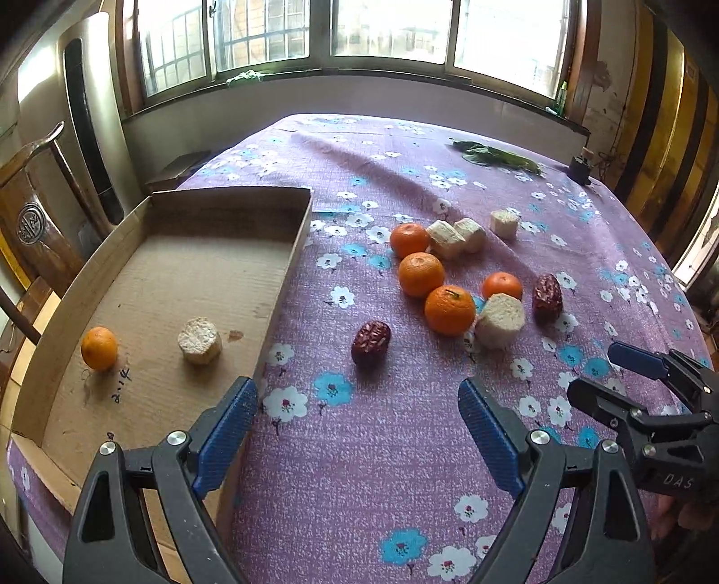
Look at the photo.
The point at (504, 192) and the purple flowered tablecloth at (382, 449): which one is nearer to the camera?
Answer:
The purple flowered tablecloth at (382, 449).
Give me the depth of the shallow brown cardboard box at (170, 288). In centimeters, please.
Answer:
20.1 centimeters.
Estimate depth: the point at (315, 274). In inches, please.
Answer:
8.9 inches.
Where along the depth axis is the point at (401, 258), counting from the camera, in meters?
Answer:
0.240 meters.
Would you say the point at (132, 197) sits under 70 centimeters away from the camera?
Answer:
Nope.
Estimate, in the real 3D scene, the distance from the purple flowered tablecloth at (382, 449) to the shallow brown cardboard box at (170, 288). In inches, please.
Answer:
8.3 inches.
